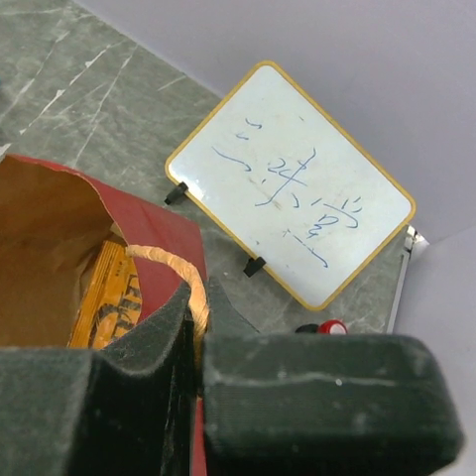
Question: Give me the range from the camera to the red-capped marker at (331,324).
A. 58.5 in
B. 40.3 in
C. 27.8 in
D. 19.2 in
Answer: D

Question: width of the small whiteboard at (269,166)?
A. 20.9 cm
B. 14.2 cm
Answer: A

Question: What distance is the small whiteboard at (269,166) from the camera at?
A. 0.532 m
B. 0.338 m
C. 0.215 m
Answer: A

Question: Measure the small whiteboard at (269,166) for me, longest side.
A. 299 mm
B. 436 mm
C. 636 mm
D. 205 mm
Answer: A

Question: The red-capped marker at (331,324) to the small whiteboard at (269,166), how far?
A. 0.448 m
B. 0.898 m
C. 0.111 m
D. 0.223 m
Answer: D

